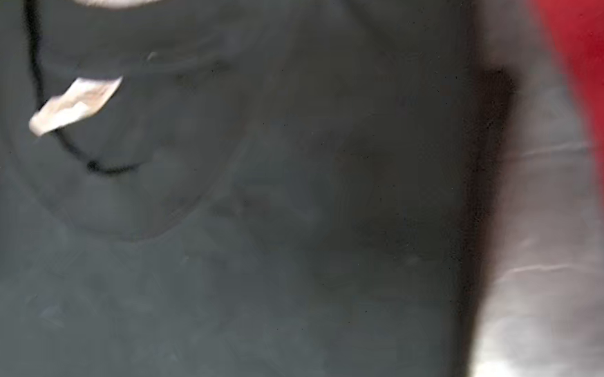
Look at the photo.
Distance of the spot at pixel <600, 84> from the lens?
The depth of the spot at pixel <600, 84> is 12 centimetres.

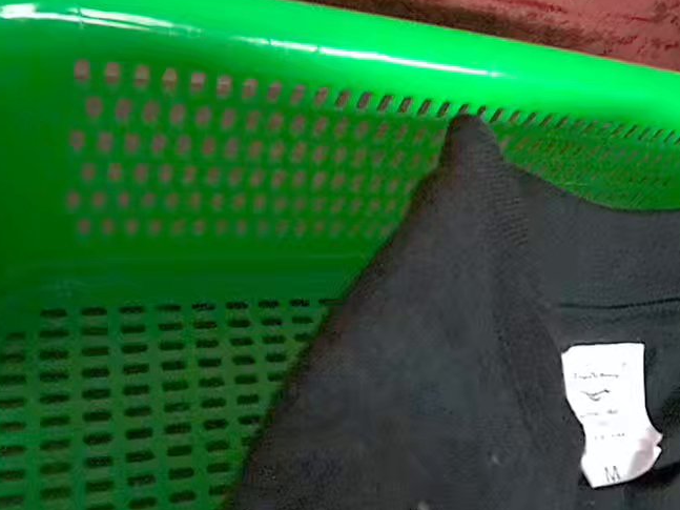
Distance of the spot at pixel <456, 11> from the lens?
The depth of the spot at pixel <456, 11> is 36 centimetres.

